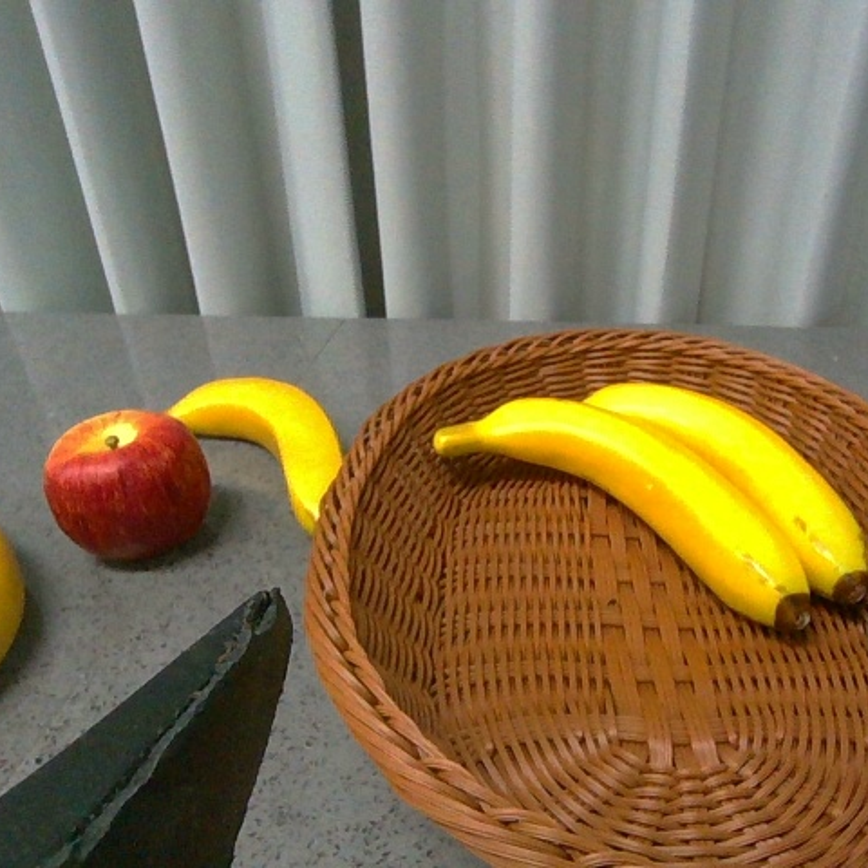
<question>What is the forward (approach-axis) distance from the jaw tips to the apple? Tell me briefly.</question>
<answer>Still 19.8 cm.</answer>
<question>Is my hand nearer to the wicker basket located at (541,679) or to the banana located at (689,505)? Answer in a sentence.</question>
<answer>The wicker basket sits closer.</answer>
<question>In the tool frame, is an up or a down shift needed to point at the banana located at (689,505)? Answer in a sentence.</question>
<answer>In the end effector's frame, the vertical direction toward the banana located at (689,505) is down.</answer>
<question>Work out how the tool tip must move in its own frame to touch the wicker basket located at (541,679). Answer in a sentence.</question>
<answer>Shift 0.8 cm to the right, 14.7 cm down and 11.8 cm forward.</answer>
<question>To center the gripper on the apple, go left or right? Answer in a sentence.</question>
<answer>Pretty sure it's left.</answer>
